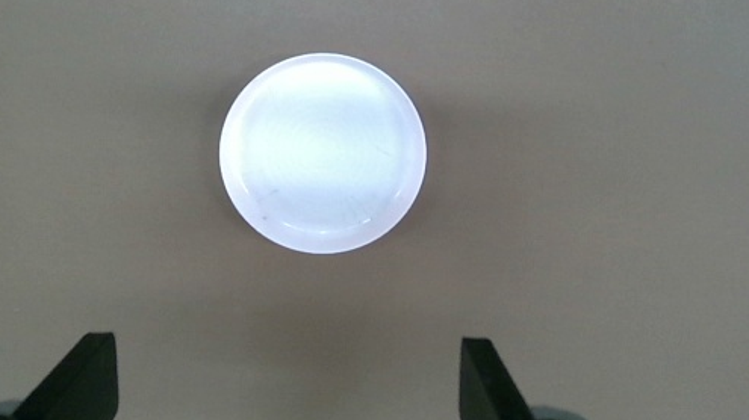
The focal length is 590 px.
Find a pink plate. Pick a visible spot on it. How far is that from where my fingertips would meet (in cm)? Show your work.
Where the fingertips would meet: pixel (293, 351), depth ≈ 16.4 cm
Pink plate: pixel (324, 153), depth ≈ 54.1 cm
Forward = object depth - fingertip depth = 54.1 - 16.4 = 37.7 cm
Right of the fingertips ≈ 0.4 cm
Down from the fingertips ≈ -4.6 cm
Distance = √(forward² + right² + down²) = √(37.7² + 0.4² + (-4.6)²) = 38.0 cm
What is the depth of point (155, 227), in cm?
55.7
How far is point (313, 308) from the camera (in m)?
0.577
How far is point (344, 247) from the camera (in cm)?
54.8
